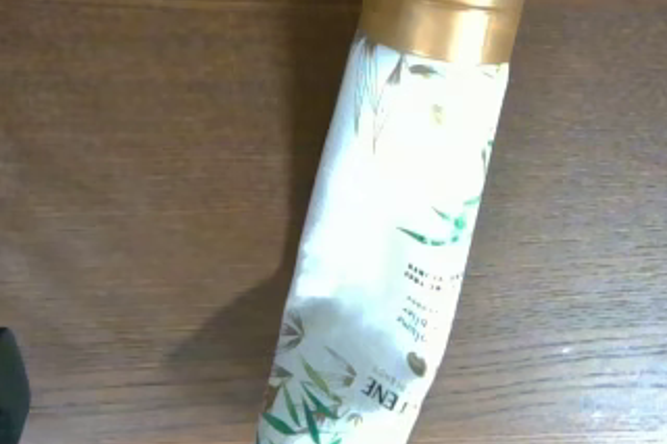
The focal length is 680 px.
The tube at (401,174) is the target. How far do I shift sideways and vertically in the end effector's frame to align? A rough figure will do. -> Move the gripper 0.01 m right and 0.03 m down.
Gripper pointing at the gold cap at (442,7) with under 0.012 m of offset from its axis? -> no
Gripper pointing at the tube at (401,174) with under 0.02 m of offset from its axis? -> no
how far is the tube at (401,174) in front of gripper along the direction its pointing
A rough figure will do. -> I'd say 0.11 m.
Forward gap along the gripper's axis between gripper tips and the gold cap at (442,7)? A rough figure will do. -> Around 0.11 m forward.
